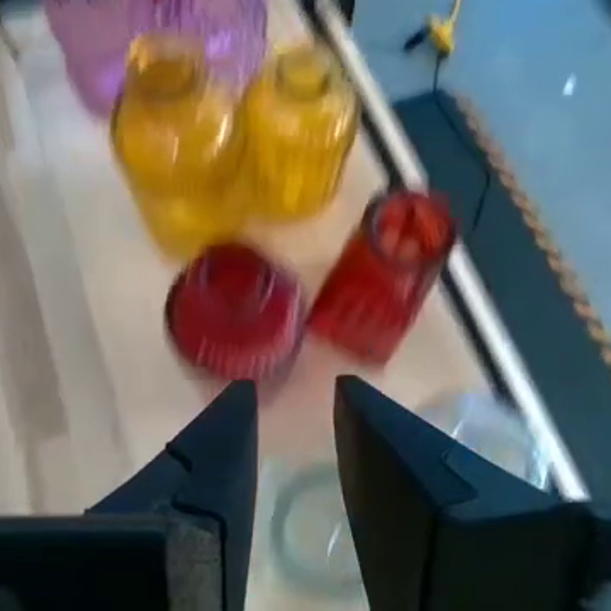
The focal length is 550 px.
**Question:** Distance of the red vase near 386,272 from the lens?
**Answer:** About 0.222 metres.

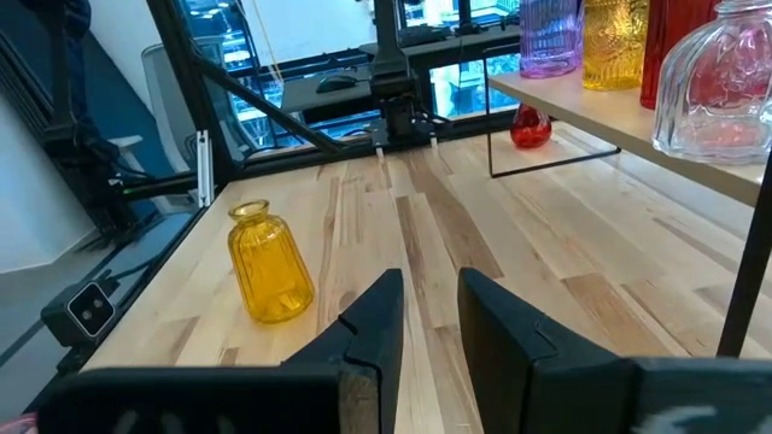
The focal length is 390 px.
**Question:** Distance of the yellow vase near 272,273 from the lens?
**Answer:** About 0.353 metres.

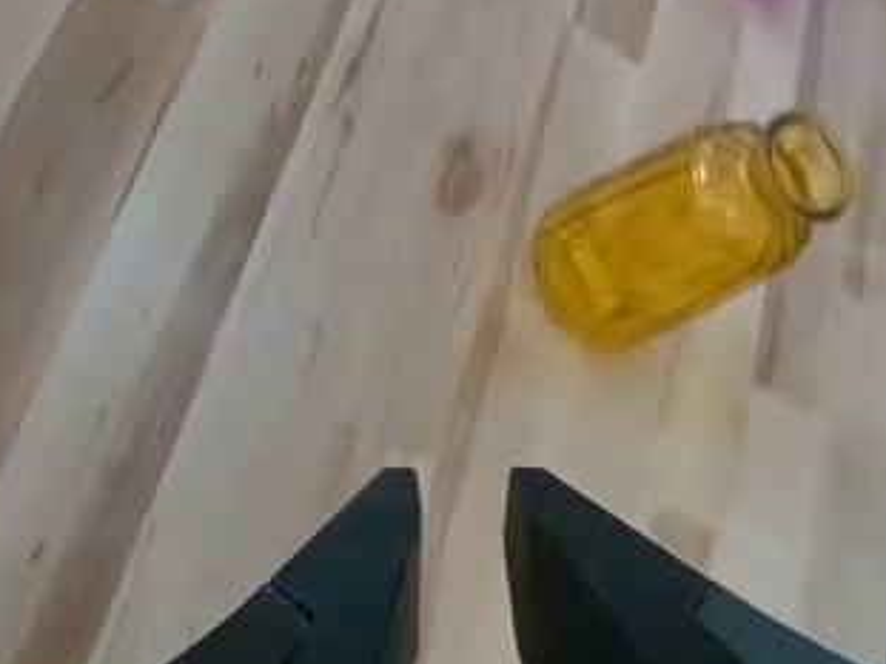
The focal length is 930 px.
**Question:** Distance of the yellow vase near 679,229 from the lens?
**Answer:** About 0.303 metres.

